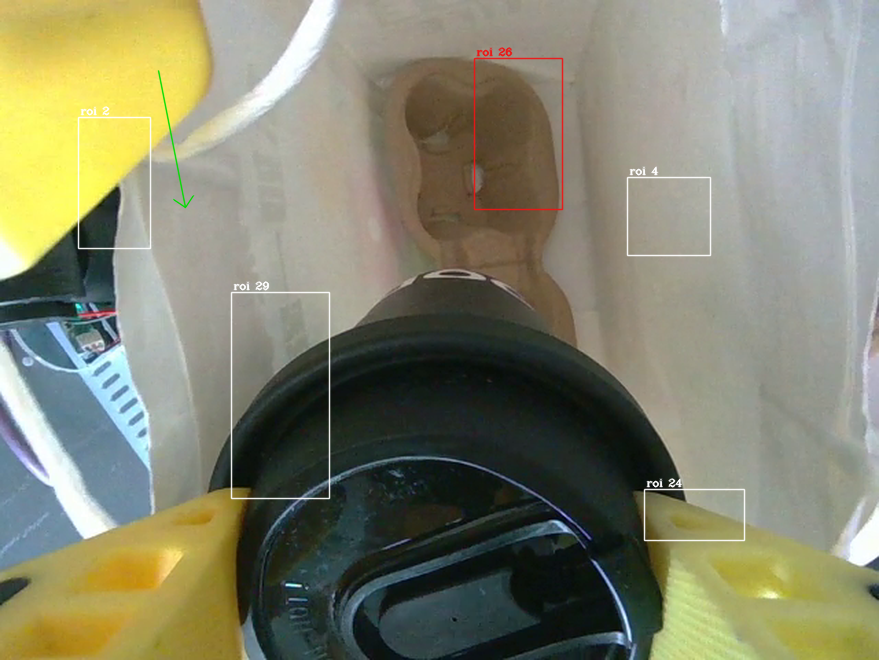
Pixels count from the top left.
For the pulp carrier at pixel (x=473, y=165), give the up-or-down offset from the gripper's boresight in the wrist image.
1.6 centimeters up
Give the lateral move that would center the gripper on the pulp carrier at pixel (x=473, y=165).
1.7 centimeters right
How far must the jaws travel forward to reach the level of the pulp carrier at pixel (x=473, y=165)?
Roughly 25.6 centimeters
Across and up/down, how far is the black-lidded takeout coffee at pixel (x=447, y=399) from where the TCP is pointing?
0.0 centimeters right, then 2.7 centimeters up
